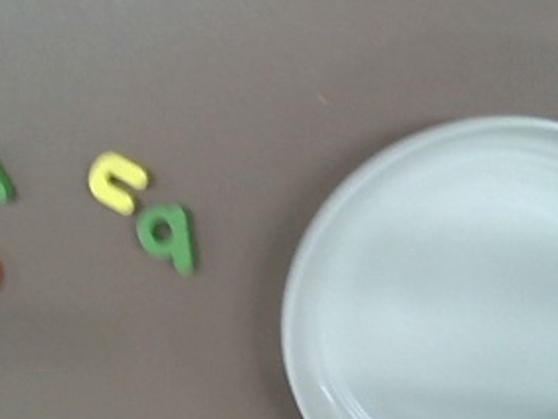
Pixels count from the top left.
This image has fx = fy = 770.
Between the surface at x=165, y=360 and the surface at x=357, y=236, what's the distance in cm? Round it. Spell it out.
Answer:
Twelve centimetres.
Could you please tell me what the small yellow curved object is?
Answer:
It looks like a toy letter, possibly an n or a u.
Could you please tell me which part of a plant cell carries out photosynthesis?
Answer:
The chloroplast
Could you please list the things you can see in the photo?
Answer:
I can see a round plate, a few small colourful pieces including two letter shapes, and a plain greyish-brown surface.
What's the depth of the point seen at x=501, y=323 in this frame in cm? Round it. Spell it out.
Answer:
Thirty-seven centimetres.
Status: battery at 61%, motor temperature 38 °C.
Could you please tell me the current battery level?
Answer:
The battery level is 61%.
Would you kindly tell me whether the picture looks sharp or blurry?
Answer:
The picture looks somewhat soft and blurry.
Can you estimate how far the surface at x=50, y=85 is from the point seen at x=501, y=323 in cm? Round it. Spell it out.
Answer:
Twenty-four centimetres.
